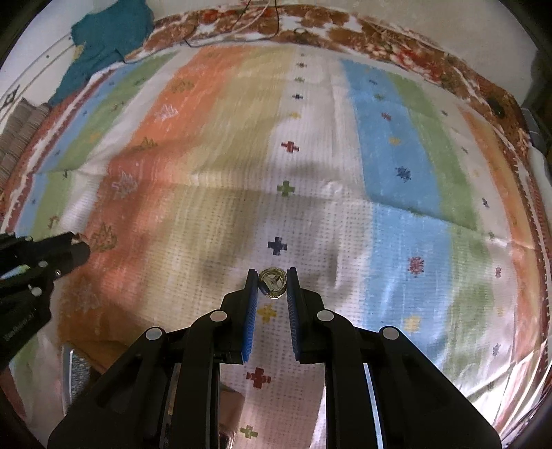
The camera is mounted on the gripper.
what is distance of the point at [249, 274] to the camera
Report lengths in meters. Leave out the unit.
0.116
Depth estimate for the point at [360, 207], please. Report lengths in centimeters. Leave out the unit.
19.2
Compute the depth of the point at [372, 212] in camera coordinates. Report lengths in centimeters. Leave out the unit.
19.1
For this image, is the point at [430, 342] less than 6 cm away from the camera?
No.
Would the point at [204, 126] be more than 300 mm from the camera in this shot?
No.
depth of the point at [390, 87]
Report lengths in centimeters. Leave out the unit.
31.3
